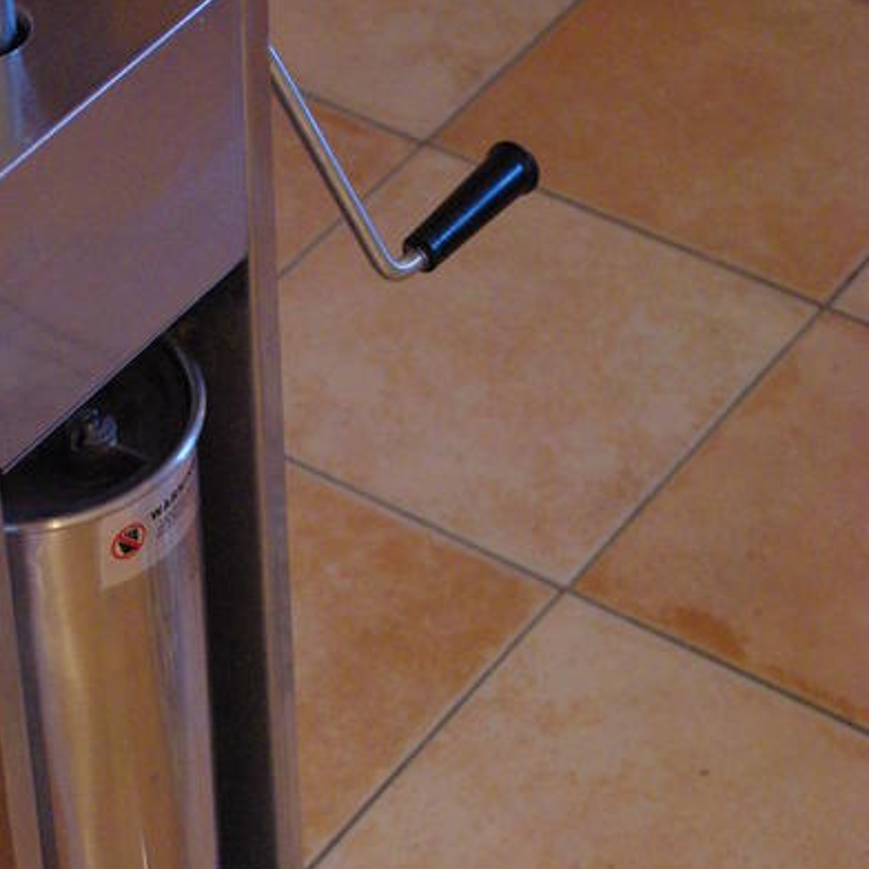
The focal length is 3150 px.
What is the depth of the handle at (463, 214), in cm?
135.5
